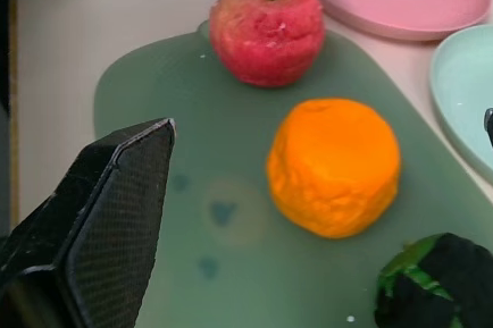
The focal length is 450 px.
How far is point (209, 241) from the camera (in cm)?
23.5
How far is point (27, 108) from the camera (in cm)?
28.4
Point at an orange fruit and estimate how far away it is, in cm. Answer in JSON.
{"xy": [333, 162], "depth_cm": 21.3}
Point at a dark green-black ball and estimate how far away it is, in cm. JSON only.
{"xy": [449, 312], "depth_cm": 17.3}
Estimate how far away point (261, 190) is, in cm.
26.0
